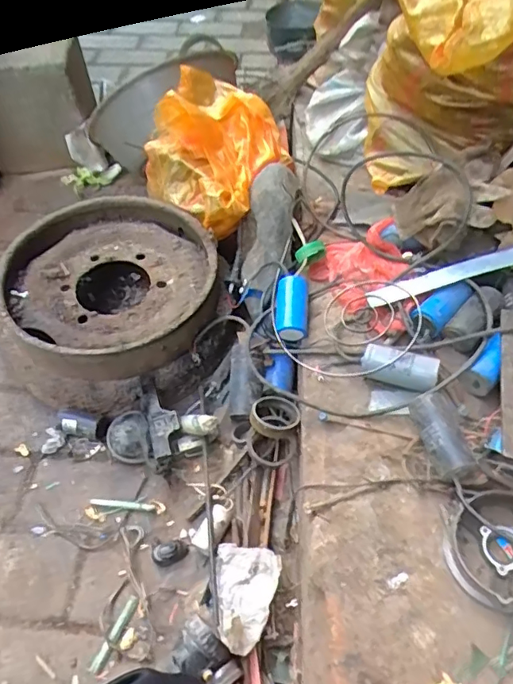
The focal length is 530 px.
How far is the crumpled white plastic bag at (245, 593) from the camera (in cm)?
72.7
